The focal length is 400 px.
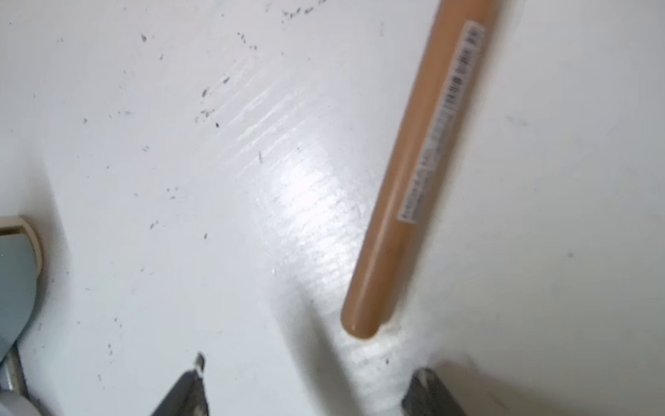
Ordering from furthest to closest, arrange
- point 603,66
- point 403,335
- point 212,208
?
point 212,208, point 403,335, point 603,66

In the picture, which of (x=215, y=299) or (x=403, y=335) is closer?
(x=403, y=335)

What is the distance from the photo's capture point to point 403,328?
10.6cm

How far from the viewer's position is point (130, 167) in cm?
14.4

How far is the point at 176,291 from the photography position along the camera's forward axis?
13.7cm

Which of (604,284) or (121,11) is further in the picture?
(121,11)

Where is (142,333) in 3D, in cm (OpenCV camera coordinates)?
(-6.9, 4.2, 14.6)

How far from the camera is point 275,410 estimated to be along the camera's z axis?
0.12 meters

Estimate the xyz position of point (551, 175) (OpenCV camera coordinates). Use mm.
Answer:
(45, -7, 88)

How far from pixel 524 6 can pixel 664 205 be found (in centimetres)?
4.5

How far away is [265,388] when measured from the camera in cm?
12.5

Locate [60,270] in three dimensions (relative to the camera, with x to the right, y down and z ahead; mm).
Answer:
(-116, 24, 167)

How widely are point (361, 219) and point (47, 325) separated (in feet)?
0.51

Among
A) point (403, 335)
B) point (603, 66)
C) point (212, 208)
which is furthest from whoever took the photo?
point (212, 208)

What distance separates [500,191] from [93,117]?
0.487 ft

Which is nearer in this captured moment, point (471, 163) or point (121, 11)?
point (471, 163)

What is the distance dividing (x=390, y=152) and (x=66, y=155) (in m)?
0.14

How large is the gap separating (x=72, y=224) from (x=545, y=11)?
17.7 cm

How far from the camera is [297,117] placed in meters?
0.11

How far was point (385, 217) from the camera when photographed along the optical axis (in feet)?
0.32

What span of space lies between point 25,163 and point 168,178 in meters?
0.10

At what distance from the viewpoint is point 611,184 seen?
0.08m

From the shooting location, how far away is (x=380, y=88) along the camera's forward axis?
101mm
